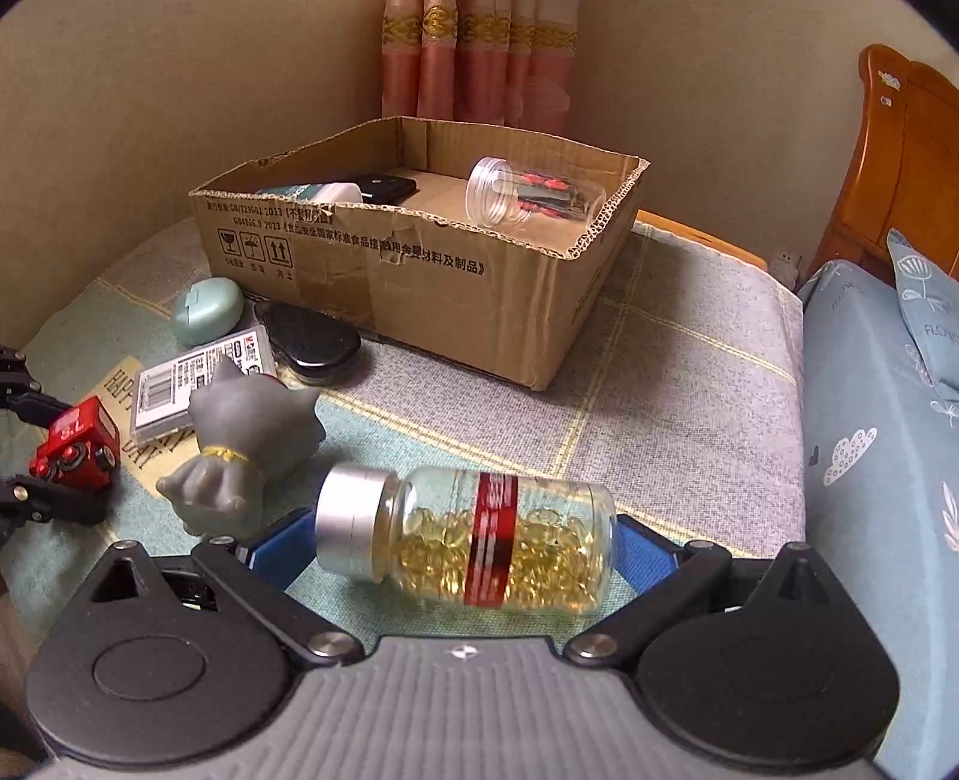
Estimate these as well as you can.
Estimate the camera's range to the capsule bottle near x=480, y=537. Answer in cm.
About 11.4cm from the camera.
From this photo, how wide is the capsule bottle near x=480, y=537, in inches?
Roughly 1.5in.
